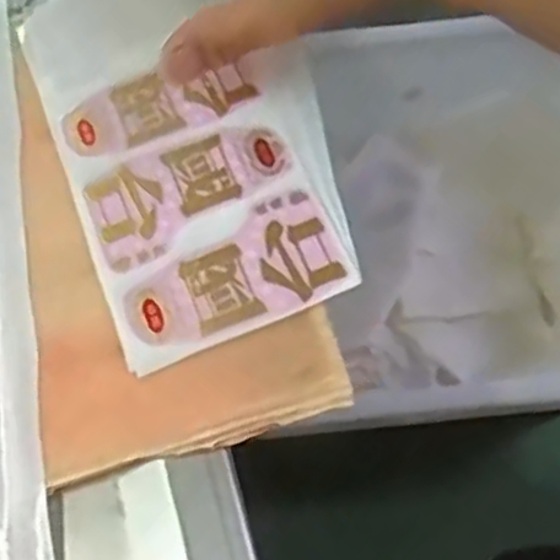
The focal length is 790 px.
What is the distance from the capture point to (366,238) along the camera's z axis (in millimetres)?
959

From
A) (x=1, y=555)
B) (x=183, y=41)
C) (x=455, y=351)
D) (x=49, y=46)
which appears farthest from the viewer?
(x=455, y=351)

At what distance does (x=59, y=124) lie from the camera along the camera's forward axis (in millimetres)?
347

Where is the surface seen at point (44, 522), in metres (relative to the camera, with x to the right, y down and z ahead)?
(-0.087, 0.090, 0.287)

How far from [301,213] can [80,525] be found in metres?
0.15

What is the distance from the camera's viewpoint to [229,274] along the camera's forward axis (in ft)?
1.02

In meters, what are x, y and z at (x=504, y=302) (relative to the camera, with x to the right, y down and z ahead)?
(0.278, 0.028, 0.989)

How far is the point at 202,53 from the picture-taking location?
1.048ft

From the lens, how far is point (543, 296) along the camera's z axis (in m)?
0.99

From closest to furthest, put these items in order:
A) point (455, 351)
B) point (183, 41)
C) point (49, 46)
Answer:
1. point (183, 41)
2. point (49, 46)
3. point (455, 351)

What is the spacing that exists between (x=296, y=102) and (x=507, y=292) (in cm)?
71.2

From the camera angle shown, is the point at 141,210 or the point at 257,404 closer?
the point at 257,404

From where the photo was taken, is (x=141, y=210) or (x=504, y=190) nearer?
(x=141, y=210)

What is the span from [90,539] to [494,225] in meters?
0.80

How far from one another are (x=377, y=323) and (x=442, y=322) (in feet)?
0.28

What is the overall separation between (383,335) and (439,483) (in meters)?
0.24

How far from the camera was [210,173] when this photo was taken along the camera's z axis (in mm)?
329

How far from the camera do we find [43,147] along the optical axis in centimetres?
34.4

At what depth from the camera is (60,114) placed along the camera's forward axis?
0.35m

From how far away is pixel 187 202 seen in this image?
1.065 ft

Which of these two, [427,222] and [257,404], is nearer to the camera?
[257,404]

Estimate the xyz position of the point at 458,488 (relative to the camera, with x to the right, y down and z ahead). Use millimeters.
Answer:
(234, 272, 1042)

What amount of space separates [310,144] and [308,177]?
1.6cm
